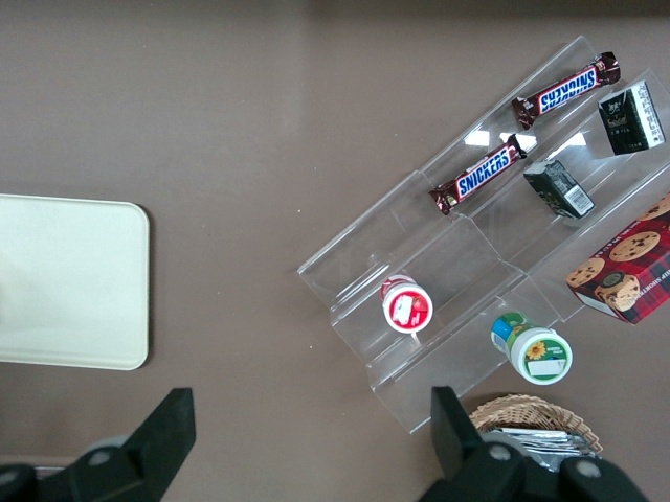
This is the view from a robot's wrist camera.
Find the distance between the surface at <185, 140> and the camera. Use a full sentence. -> The scene depth at the surface at <185, 140> is 58.9cm.
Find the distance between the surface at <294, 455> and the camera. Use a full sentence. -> The scene depth at the surface at <294, 455> is 64.2cm.
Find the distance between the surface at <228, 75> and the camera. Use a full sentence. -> The scene depth at the surface at <228, 75> is 57.8cm.
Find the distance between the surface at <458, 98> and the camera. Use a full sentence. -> The scene depth at the surface at <458, 98> is 57.4cm.
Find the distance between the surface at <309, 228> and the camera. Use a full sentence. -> The scene depth at the surface at <309, 228> is 59.9cm.
